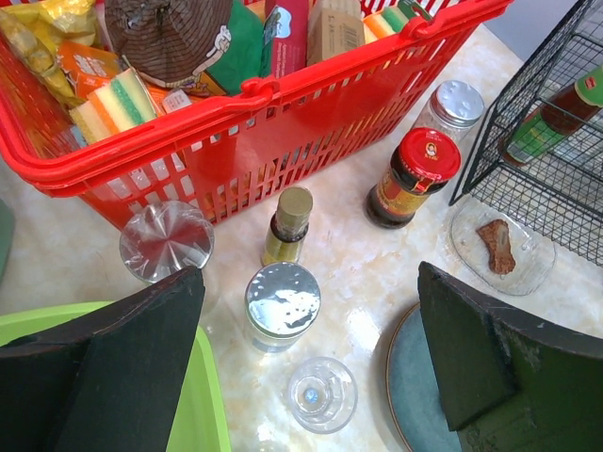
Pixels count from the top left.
Operator: To get to the red-lidded jar at column 426, row 160 in this view, which way must the silver-lidded jar at column 284, row 291 slide, left or right?
Robot: right
Operator: If the silver-lidded jar at column 284, row 291 is your reference, is the red-lidded jar at column 426, row 160 up or down in this image?
Robot: up
Operator: What horizontal direction, left or right, takes the small bottle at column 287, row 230 to the red-lidded jar at column 426, row 160 in this picture?
Robot: right
Operator: Hey, is the lime-green tray at column 200, row 428 off to the left of your fingertips?
Robot: Yes.
Operator: Looking at the picture, is the lime-green tray at column 200, row 428 down or up from the small bottle? Just say which.
Robot: down
